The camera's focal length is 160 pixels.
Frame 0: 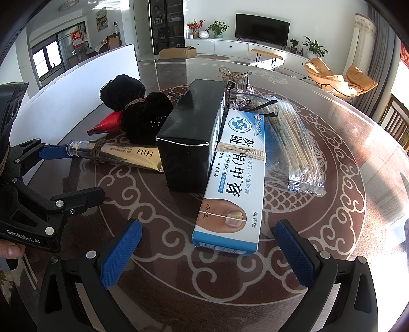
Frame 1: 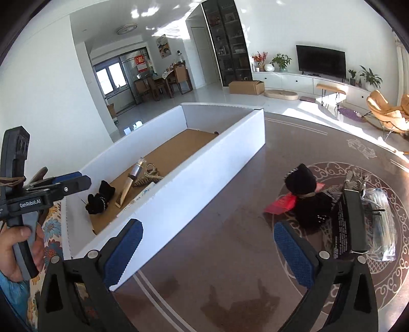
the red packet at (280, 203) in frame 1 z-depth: 9.0 in.
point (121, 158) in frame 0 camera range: 5.5 in.
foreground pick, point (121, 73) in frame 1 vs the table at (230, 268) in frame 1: The table at (230, 268) in frame 1.
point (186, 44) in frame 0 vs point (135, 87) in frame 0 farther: Point (186, 44) in frame 0.
